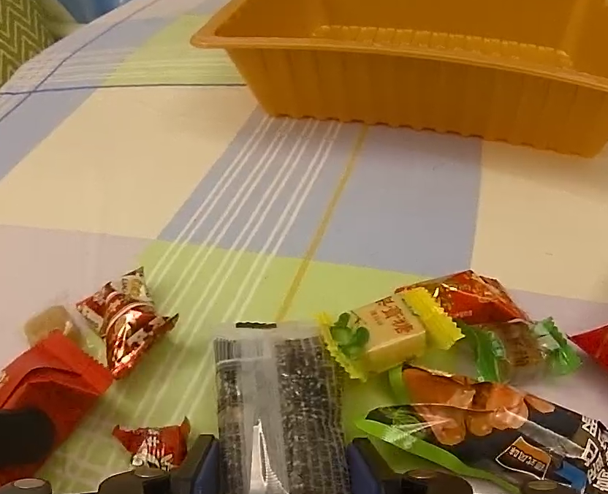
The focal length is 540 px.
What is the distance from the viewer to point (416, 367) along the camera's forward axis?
0.581 feet

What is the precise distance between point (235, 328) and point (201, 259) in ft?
0.271

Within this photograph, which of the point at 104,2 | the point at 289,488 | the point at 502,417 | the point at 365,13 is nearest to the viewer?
the point at 289,488

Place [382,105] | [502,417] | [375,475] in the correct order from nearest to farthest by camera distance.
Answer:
1. [375,475]
2. [502,417]
3. [382,105]

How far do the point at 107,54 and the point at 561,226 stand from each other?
16.68 inches

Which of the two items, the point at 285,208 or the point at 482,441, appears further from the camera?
the point at 285,208

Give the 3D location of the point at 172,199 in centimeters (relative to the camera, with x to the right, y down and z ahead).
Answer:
(-7.0, -2.6, 28.8)

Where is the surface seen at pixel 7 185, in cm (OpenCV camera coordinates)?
(-19.3, -4.6, 32.2)

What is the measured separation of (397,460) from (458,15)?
379mm

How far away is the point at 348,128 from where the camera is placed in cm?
33.1

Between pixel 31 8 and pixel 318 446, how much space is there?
1.306m

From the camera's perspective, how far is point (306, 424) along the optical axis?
0.458 ft

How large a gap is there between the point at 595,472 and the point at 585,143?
0.691 feet

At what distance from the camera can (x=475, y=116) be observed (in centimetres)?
29.8

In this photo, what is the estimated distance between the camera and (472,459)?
150 mm

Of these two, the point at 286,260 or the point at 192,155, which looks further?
the point at 192,155

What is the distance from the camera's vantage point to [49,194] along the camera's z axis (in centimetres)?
30.7

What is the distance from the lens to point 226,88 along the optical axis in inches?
15.32

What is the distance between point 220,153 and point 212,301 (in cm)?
12.1

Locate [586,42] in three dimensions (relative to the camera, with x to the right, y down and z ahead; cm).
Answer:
(22.0, -16.7, 36.8)

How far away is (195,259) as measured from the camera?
25.0 cm

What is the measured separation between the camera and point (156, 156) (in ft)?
1.067

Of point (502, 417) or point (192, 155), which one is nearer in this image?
point (502, 417)
